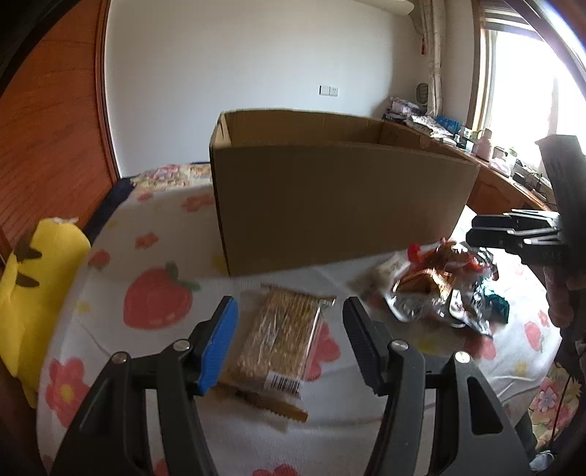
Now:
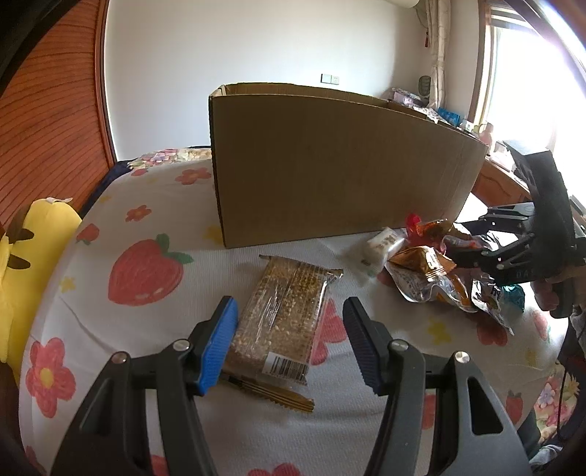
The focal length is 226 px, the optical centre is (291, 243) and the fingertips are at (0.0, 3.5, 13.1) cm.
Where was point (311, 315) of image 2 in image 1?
[305, 339]
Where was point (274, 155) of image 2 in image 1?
[272, 198]
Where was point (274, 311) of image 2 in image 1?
[273, 336]
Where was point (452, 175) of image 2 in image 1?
[443, 199]
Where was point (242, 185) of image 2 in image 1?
[244, 225]
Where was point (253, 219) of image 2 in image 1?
[254, 252]
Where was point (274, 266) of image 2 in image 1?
[273, 296]
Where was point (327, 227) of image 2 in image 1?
[324, 255]
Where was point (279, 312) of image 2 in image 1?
[277, 337]
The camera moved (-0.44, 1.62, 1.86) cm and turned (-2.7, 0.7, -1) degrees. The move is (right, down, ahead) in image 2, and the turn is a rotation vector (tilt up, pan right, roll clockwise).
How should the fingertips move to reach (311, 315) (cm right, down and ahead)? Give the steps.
In image 1: (305, 339)
Lens distortion: too large to triangulate
Estimated depth ≈ 12.5 cm
Right of the camera ≈ 1.1 cm
Down from the camera ≈ 4.2 cm
From the fingertips = (right, down, depth) - fingertips = (1.1, 4.2, 12.5) - (0.0, 3.5, 13.1) = (1.1, 0.7, -0.6) cm
Is that point where the fingertips would close? yes
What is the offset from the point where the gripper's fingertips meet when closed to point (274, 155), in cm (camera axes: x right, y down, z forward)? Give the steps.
In image 1: (272, 198)
Lens distortion: too large to triangulate
Estimated depth ≈ 13.7 cm
Right of the camera ≈ -1.1 cm
Down from the camera ≈ -5.6 cm
From the fingertips = (right, down, depth) - fingertips = (-1.1, -5.6, 13.7) - (0.0, 3.5, 13.1) = (-1.1, -9.1, 0.6) cm
Is that point where the fingertips would close? no
